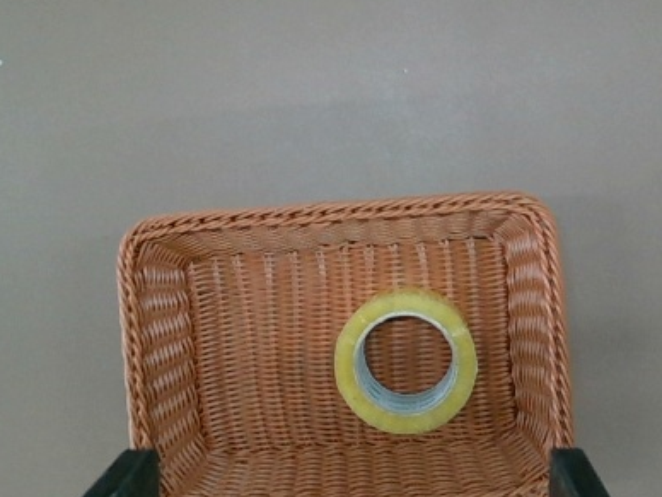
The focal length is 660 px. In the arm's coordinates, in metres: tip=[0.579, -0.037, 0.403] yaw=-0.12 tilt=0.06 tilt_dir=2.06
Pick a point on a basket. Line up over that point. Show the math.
Basket: pixel (164, 359)
Going straight down, the gripper lands at: (404, 269)
Gap right in the image ≈ -0.196 m
Gap up in the image ≈ -0.066 m
Image right, in the arm's axes = (cos(yaw), sin(yaw)) = (cos(-0.12), sin(-0.12)) = (0.993, -0.120)
Image up, in the arm's axes = (-sin(yaw), cos(yaw)) = (0.120, 0.993)
Move = gap right × image right + gap up × image up = -0.196 × (0.993, -0.120) + (-0.066) × (0.120, 0.993) = (-0.203, -0.042) m
New position = tip + move = (0.579, -0.037) + (-0.203, -0.042) = (0.376, -0.079) m
Length of the move = √((-0.203)² + (-0.042)²) = 0.207 m
Lined up already (within 0.02 m)? 0.207 ≥ 0.02, so no
